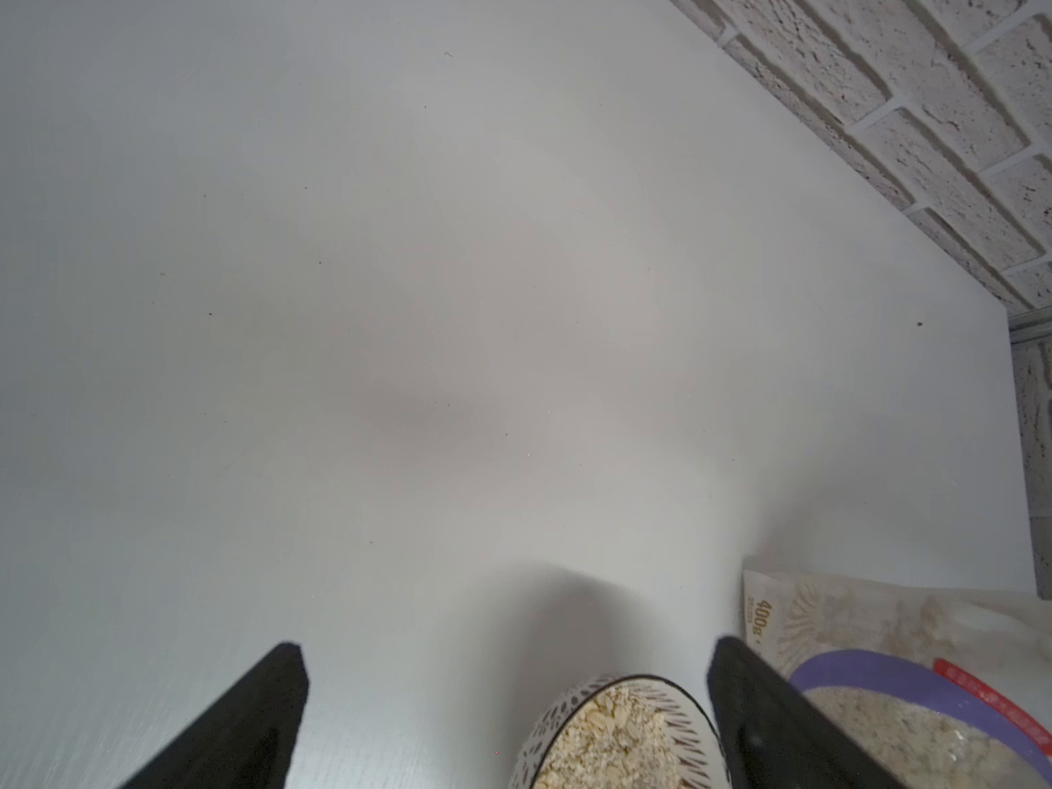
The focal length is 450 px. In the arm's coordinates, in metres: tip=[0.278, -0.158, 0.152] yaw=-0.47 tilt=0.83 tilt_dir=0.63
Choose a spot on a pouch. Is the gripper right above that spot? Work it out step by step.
Pouch: at (924, 667)
Where the gripper would land: (386, 575)
Gap right in the picture ≈ 0.238 m
Gap up in the picture ≈ -0.042 m
Picture right, in the arm's axes = (cos(yaw), sin(yaw)) = (cos(-0.47), sin(-0.47)) = (0.892, -0.453)
Picture up, in the arm's axes = (-sin(yaw), cos(yaw)) = (0.453, 0.892)
Move = gap right × picture right + gap up × picture up = 0.238 × (0.892, -0.453) + (-0.042) × (0.453, 0.892) = (0.193, -0.145) m
New position = tip + move = (0.278, -0.158) + (0.193, -0.145) = (0.471, -0.303) m
Distance to move = √(0.193² + (-0.145)²) = 0.241 m
Lined up (within 0.02 m)? 0.241 ≥ 0.02, so no
